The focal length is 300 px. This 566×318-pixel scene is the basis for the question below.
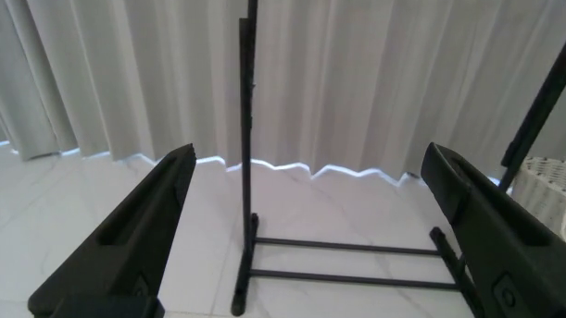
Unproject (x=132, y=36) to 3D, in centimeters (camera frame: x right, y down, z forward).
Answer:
(-59.7, -48.6, 119.1)

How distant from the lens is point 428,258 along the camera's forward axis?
1.073 m

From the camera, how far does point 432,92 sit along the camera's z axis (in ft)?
4.236

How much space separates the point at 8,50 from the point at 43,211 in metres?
0.687

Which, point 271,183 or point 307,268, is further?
point 271,183

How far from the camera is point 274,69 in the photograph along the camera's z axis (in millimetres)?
1293

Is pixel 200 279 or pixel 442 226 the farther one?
pixel 442 226

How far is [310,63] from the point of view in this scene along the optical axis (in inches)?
50.29

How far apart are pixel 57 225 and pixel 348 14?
134.4 cm

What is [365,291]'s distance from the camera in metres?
0.939

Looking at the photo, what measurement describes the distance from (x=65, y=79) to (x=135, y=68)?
0.321 m

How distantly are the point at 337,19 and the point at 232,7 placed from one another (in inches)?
16.30

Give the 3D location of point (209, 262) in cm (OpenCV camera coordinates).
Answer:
(-24.1, 34.5, 99.3)

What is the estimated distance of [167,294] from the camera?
87.9 cm

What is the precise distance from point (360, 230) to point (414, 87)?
2.146 ft

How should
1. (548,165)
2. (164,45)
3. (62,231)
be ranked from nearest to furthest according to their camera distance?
(548,165) < (62,231) < (164,45)

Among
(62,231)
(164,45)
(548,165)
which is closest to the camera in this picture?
(548,165)

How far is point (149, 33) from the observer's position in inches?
48.02

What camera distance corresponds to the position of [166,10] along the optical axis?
118.1 cm

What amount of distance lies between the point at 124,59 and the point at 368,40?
1.014 meters

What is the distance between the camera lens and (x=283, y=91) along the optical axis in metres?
1.333

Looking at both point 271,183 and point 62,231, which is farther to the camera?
point 271,183

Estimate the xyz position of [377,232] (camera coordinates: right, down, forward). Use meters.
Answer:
(0.373, 0.291, 1.180)
